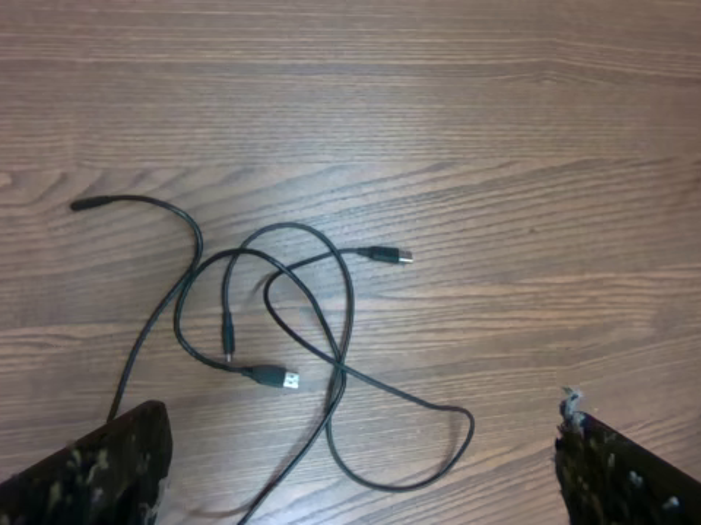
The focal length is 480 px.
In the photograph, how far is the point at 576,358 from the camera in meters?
0.479

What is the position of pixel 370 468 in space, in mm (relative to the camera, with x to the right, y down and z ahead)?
(18, 190, 435)

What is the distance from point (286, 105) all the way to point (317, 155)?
5.1 centimetres

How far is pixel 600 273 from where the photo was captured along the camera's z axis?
1.596 ft

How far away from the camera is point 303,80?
42.7 centimetres

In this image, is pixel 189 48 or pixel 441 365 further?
pixel 441 365

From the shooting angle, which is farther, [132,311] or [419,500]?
[419,500]

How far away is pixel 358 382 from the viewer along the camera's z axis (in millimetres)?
434

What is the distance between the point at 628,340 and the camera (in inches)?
19.39

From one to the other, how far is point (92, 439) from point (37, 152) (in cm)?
38.9

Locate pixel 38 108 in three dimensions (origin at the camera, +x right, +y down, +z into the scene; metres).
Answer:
(-0.247, -0.122, 0.385)

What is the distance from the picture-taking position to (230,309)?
41.0 centimetres

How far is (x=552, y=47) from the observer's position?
0.478m

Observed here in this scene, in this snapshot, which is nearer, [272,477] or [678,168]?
[272,477]

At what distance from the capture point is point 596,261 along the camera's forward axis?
0.485 metres

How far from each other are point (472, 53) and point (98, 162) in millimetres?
354

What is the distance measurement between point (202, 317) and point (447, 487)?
0.281 metres
